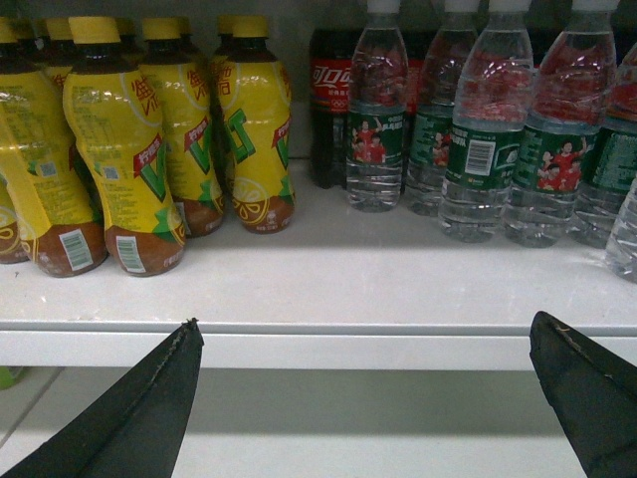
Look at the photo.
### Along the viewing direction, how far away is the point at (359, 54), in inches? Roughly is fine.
16in

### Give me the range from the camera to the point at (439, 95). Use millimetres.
401mm

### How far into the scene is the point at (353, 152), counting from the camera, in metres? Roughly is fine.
0.45m

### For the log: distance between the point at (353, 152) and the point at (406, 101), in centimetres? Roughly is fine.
8cm

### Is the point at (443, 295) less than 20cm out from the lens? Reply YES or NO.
NO

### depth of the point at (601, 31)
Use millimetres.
321mm

